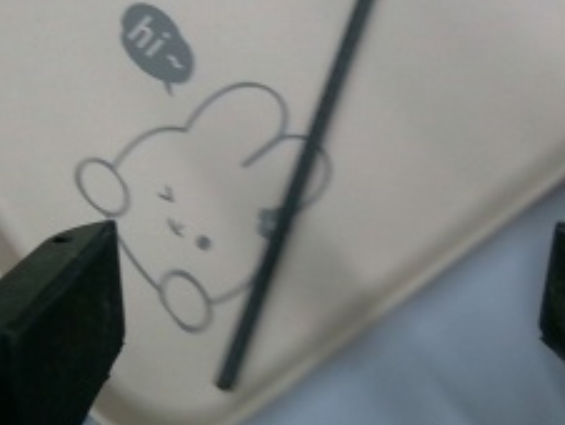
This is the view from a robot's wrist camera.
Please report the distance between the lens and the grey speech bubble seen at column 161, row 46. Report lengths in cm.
18.1cm
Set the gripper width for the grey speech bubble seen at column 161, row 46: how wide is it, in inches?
0.7in
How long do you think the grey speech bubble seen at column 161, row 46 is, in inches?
1.2in
